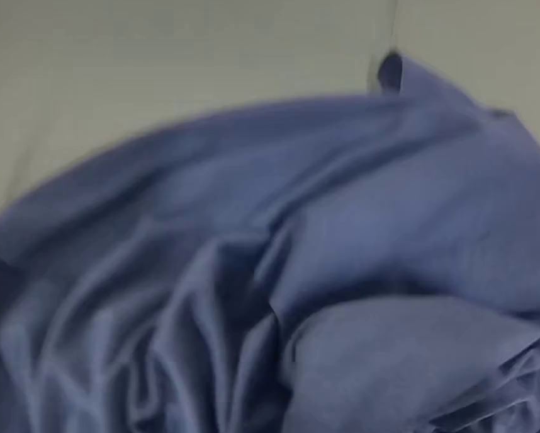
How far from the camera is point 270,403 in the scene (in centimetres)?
13.4

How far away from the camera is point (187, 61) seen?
23.0 centimetres

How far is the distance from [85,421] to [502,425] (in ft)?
0.606

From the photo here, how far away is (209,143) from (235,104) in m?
0.039

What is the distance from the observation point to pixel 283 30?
0.249 m

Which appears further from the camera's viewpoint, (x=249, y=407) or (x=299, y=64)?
(x=299, y=64)

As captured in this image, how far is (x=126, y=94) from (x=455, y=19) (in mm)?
295

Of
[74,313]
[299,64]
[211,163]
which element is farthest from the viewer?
[299,64]

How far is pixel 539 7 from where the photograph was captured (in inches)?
14.21

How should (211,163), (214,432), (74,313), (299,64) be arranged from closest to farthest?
(214,432)
(74,313)
(211,163)
(299,64)

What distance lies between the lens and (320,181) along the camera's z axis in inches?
6.78

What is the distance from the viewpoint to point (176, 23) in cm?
24.8

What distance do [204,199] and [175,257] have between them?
3.1cm

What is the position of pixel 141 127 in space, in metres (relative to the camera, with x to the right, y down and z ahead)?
(-0.078, -0.053, 0.206)

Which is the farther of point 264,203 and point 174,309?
point 264,203

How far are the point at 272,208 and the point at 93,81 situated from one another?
16.0 centimetres

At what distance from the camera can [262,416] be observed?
131mm

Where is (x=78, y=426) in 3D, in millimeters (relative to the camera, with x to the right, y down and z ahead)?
(-94, 86, 133)

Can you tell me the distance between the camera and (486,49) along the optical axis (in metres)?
0.276

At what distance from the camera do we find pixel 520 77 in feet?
0.877

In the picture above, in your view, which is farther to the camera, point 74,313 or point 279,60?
point 279,60

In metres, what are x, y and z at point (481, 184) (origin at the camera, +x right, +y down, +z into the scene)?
(0.101, -0.019, 0.154)

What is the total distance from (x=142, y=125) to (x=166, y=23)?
9.8 cm
